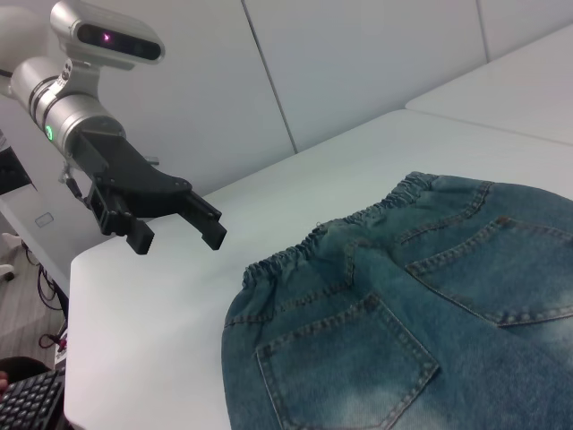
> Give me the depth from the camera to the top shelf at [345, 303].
This photo doesn't show any top shelf.
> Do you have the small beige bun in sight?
No
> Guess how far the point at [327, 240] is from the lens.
The depth is 51.6 cm.
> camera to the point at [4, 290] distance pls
The depth is 264.5 cm.
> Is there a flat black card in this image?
No
